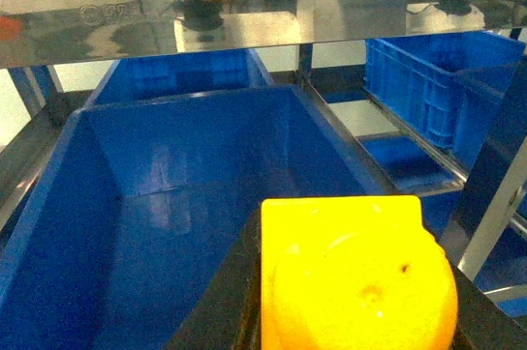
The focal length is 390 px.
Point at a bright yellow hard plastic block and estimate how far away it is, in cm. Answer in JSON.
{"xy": [360, 288], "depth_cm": 6.1}
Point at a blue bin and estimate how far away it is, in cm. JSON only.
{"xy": [140, 78], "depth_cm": 102.7}
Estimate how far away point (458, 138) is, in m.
0.753
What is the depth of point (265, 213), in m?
0.077
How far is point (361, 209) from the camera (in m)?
0.073
